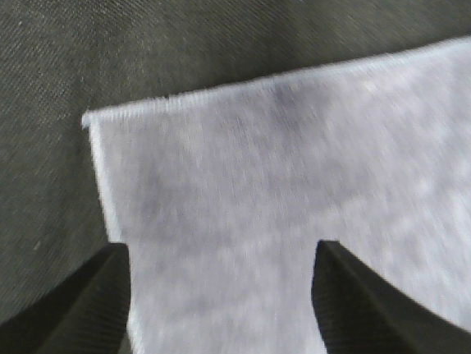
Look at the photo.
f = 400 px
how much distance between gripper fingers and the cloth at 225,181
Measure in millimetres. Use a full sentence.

Right now, the cloth at 225,181 is 86 millimetres from the gripper tips.

